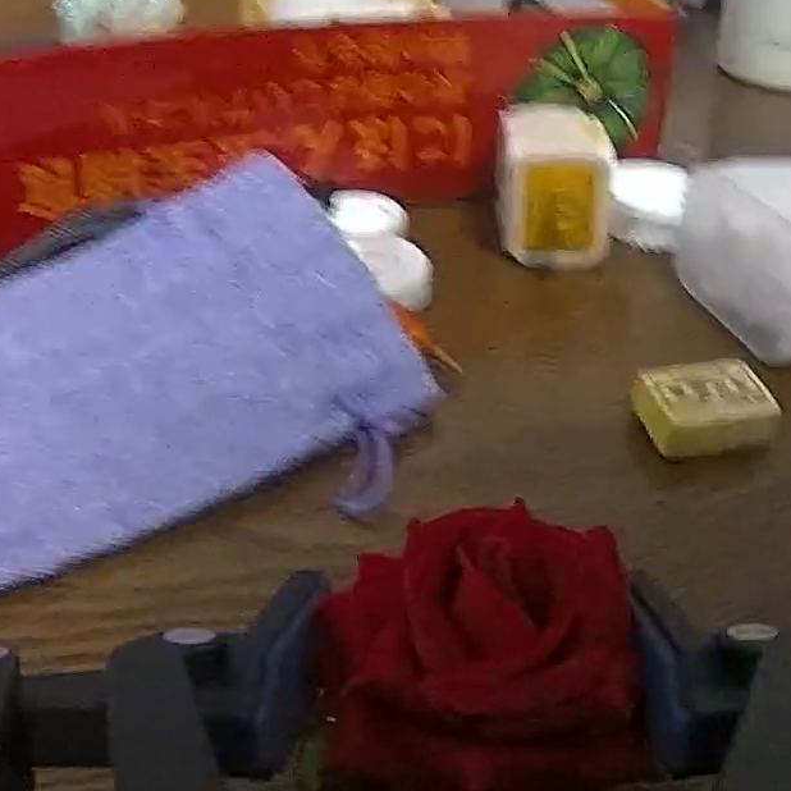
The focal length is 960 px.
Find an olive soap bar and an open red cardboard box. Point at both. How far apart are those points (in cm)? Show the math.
Olive soap bar: pixel (708, 407), depth: about 22.5 cm
Open red cardboard box: pixel (228, 129), depth: about 29.1 cm
Gap in the image plane: about 15.8 cm
Depth gap = 29.1 - 22.5 = 6.6 cm
Straight-line distance = sqrt(gap in the image plane^2 + depth gap^2) = sqrt(15.8^2 + 6.6^2) = 17.1 cm
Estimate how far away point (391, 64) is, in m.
0.300
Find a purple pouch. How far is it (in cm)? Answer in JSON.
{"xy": [126, 385], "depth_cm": 21.6}
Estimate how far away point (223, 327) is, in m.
0.228
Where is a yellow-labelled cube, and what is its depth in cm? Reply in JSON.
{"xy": [554, 187], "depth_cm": 28.8}
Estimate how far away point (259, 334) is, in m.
0.227
